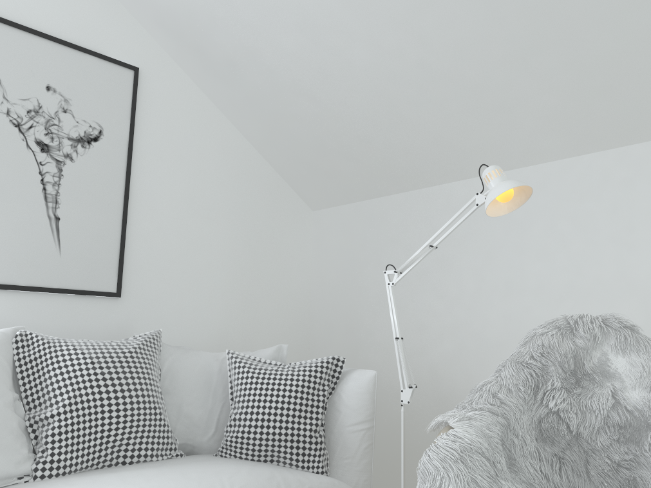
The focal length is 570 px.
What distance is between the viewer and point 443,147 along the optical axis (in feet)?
8.38

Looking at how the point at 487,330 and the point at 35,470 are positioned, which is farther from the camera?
the point at 487,330

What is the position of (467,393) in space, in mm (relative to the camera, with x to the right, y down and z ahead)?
(626, 655, 2510)

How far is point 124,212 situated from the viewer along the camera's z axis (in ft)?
8.34

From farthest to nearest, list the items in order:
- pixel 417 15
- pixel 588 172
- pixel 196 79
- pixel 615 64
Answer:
pixel 196 79 > pixel 588 172 > pixel 417 15 > pixel 615 64

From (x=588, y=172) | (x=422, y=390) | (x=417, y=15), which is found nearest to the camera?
(x=417, y=15)

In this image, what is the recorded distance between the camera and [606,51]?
1.91 meters

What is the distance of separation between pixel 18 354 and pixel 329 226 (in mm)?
1811

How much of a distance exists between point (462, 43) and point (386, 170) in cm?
85

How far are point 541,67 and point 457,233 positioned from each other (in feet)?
2.81

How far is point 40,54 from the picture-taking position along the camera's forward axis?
2362 mm

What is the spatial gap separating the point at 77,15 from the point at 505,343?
91.7 inches

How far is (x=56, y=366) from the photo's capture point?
6.06 feet

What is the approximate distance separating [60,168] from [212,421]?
3.98 feet

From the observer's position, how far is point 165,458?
1.92 metres

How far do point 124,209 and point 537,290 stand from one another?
71.3 inches

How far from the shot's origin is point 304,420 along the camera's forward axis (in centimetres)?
199

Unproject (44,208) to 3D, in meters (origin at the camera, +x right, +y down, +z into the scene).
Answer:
(-1.14, -0.14, 2.31)

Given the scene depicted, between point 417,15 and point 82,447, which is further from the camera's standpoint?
point 417,15

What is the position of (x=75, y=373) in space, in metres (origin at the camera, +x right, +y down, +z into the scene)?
(-0.81, 0.42, 1.84)

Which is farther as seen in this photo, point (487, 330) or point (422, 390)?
point (422, 390)

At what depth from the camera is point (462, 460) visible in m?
1.17

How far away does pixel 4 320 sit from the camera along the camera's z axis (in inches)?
85.7
